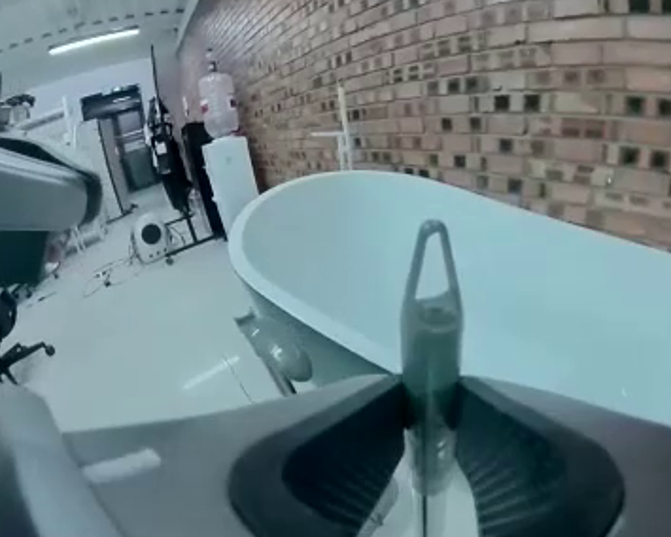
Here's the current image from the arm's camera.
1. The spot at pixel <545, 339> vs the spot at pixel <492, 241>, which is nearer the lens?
spot at pixel <545, 339>
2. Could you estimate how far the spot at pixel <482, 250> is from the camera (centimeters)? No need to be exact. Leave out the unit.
75
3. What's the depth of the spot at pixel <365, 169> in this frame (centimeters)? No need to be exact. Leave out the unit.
122
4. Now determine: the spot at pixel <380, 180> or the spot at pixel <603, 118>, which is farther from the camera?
spot at pixel <380, 180>
